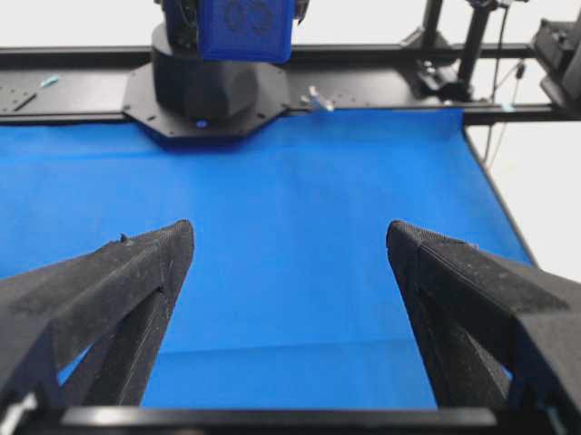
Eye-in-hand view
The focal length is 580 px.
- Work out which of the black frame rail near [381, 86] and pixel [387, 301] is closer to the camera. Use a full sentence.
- From the camera's viewpoint, the closer of the black frame rail near [381, 86] and pixel [387, 301] is pixel [387, 301].
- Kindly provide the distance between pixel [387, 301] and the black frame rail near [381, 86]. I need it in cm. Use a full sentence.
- Pixel [387, 301] and the black frame rail near [381, 86] sit about 38.2 cm from each other.
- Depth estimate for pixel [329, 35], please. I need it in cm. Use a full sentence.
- In camera coordinates, pixel [329, 35] has a depth of 92.7 cm.
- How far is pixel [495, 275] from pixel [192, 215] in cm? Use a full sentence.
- From pixel [495, 275] to pixel [192, 215] it is 50.6 cm.
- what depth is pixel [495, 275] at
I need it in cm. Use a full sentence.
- The camera's distance to pixel [495, 275] comes out to 11.0 cm.
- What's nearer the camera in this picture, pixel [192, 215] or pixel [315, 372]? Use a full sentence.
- Of pixel [192, 215] and pixel [315, 372], the shallower in depth is pixel [315, 372].
